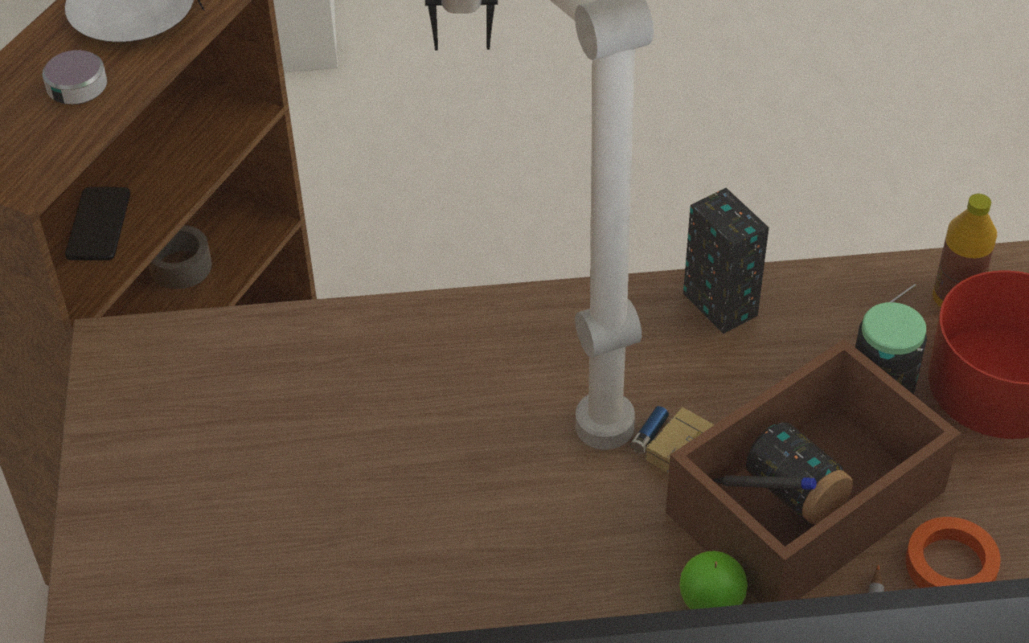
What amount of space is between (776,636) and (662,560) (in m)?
0.561

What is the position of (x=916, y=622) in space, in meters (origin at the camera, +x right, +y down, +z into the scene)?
(0.375, 0.281, 1.645)

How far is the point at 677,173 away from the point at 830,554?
6.028 ft

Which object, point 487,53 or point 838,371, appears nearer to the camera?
point 838,371

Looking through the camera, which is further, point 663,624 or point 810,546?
point 810,546

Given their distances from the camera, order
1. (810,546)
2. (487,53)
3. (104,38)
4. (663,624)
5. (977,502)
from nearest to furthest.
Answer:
1. (663,624)
2. (810,546)
3. (977,502)
4. (104,38)
5. (487,53)

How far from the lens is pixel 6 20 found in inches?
168.08

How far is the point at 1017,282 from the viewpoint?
2.373 m

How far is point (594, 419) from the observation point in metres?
2.299

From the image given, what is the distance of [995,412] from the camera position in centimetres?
228.4

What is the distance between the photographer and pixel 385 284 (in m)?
3.659

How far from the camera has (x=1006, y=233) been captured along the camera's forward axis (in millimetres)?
3729

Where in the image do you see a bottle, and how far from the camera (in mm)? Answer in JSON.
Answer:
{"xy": [965, 247], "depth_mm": 2374}

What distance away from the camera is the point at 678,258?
12.123 ft

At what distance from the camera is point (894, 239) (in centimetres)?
372.1

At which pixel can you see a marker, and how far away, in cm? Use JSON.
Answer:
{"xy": [767, 481], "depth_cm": 213.8}

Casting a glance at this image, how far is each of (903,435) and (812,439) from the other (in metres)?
0.124

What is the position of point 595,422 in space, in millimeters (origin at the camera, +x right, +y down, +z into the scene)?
(105, 132, 2302)

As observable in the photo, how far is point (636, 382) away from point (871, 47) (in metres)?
2.016
